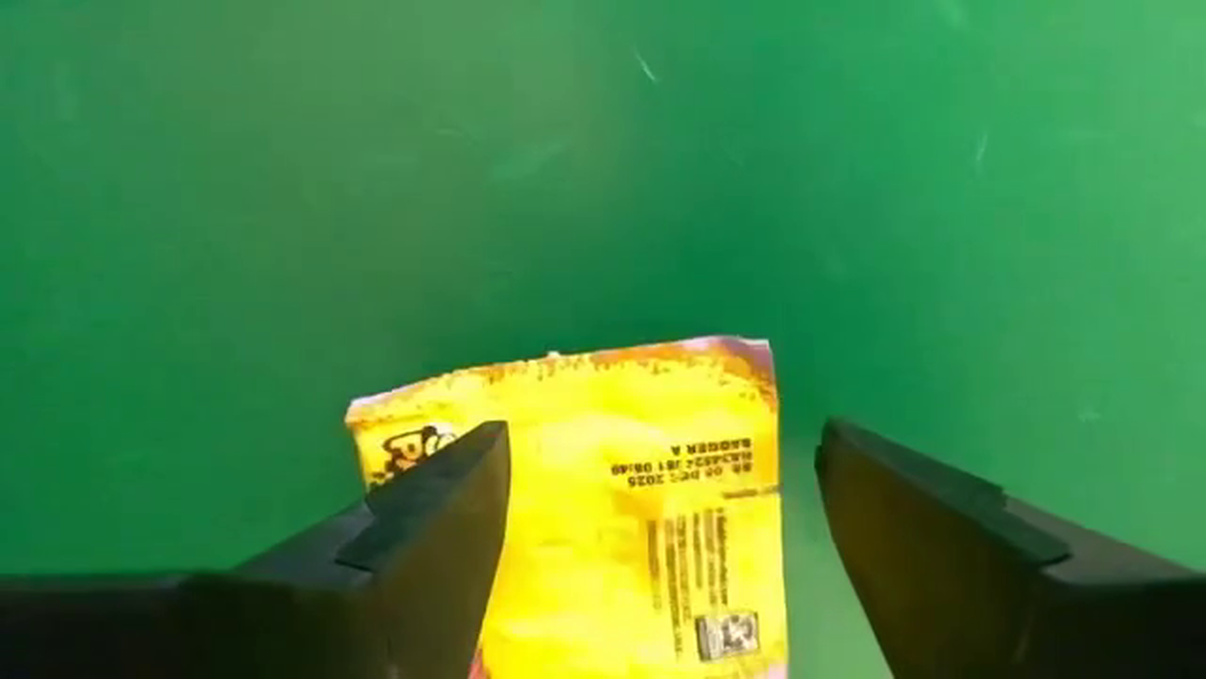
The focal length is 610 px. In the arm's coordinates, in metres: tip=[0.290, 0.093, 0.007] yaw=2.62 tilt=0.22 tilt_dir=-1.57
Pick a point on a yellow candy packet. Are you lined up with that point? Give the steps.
Yellow candy packet: pixel (603, 493)
Spot straight below the gripper: (672, 442)
Offset right in the image ≈ -0.012 m
Offset up in the image ≈ -0.009 m
Image right, in the arm's axes = (cos(yaw), sin(yaw)) = (cos(2.62), sin(2.62)) = (-0.867, 0.498)
Image up, in the arm's axes = (-sin(yaw), cos(yaw)) = (-0.498, -0.867)
Move = offset right · image right + offset up · image up = -0.012 · (-0.867, 0.498) + (-0.009) · (-0.498, -0.867) = (0.015, 0.002) m
Goal = tip + move = (0.290, 0.093) + (0.015, 0.002) = (0.305, 0.095) m
Distance to move = √(0.015² + 0.002²) = 0.015 m
Lined up (within 0.02 m)? 0.015 < 0.02, so yes
